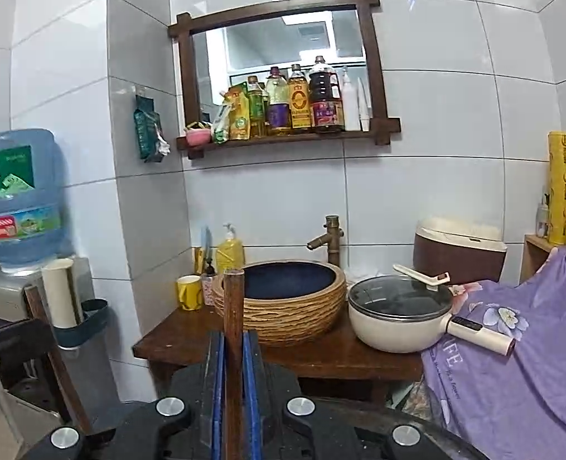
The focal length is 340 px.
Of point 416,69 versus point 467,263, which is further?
point 416,69

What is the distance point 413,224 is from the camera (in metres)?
1.131

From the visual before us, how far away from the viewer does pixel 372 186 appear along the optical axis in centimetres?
113.6

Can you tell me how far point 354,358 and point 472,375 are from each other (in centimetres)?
30.0

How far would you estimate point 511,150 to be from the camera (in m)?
1.009

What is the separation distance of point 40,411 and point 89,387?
18.7cm

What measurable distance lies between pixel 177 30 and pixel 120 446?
1374 mm

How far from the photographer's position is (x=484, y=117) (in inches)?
39.78

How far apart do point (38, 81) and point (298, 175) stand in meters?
0.960

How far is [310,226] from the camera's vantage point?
1199 millimetres

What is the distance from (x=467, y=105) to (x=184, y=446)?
4.141ft

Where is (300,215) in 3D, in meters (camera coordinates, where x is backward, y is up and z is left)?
(-1.199, 0.050, -0.063)

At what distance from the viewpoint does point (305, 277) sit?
1097 mm

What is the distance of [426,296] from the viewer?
31.80 inches

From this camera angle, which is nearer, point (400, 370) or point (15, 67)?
point (400, 370)

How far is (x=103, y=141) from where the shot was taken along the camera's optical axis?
2.779ft

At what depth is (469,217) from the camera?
3.563 ft

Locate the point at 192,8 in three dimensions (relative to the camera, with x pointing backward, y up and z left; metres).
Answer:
(-1.117, 0.884, 0.321)

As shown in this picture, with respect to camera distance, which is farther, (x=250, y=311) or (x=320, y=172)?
(x=320, y=172)

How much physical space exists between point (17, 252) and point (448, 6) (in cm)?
162.0

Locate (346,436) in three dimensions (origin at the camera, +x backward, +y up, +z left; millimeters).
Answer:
(-67, -46, -16)
